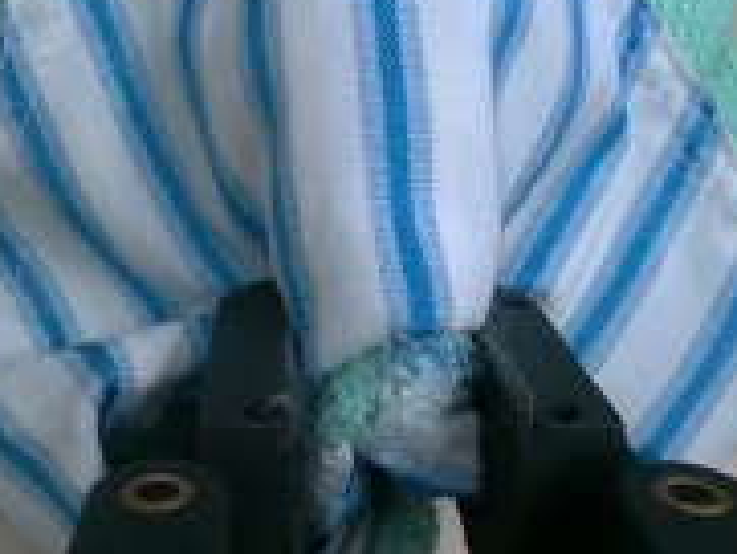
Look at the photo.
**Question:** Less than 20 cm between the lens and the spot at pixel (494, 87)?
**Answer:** yes

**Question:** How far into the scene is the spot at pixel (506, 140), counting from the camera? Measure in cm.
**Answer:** I'd estimate 10.0 cm.

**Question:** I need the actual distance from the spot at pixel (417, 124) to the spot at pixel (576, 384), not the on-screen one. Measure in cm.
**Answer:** It's about 3.0 cm.

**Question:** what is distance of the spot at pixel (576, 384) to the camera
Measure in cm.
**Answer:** It's roughly 8.3 cm from the lens.

